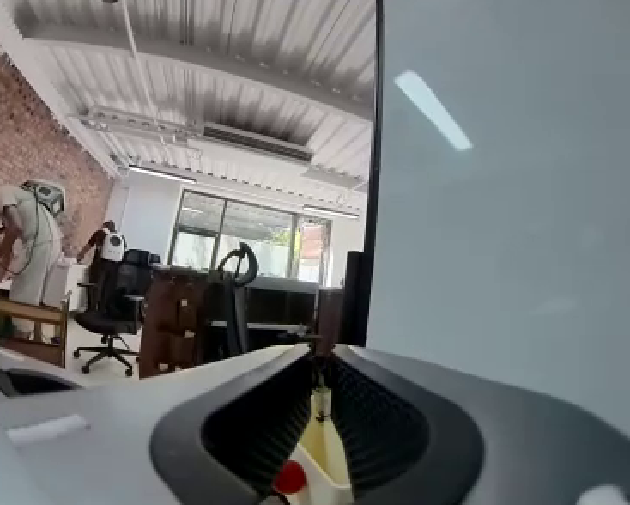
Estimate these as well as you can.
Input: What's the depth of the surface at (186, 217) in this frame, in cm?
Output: 414.5 cm
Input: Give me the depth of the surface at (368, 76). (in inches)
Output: 77.5 in
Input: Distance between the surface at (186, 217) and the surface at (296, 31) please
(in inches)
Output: 136.1 in
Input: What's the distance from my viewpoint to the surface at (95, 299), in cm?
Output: 223.9 cm
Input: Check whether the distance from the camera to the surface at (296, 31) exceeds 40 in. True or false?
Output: True
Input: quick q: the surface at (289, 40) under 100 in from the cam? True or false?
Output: True
